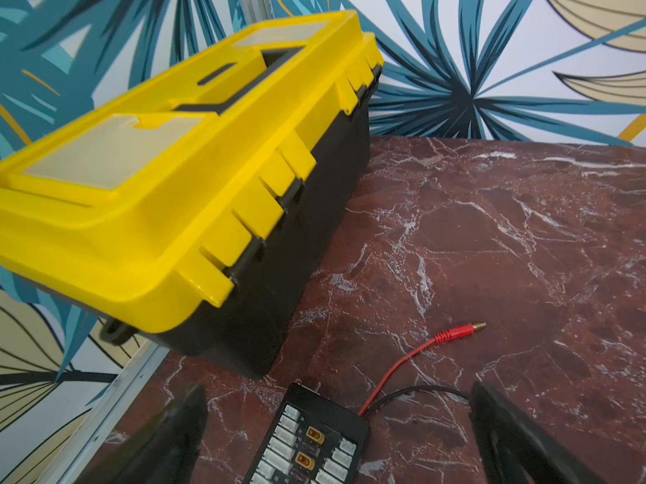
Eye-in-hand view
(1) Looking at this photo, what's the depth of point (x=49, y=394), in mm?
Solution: Approx. 272 mm
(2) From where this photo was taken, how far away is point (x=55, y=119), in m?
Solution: Approx. 0.244 m
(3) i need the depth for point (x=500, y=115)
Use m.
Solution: Approx. 0.389 m
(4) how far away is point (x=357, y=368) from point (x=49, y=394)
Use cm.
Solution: Approx. 29.5 cm
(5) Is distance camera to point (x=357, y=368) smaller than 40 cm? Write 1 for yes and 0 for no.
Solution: 1
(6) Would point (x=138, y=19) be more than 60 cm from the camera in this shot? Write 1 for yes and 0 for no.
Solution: 0
